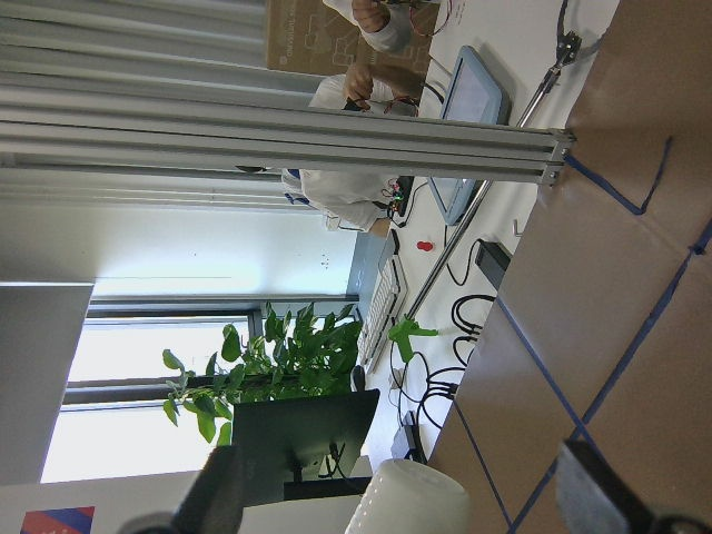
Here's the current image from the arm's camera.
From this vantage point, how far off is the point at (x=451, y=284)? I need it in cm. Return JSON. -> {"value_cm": 108.9}
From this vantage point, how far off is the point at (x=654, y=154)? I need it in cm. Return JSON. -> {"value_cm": 50.3}
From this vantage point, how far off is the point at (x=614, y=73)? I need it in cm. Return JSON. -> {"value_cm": 55.3}
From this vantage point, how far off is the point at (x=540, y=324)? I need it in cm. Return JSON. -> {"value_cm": 68.1}
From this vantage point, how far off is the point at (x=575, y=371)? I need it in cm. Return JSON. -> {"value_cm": 61.4}
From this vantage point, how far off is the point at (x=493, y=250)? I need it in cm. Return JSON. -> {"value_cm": 89.7}
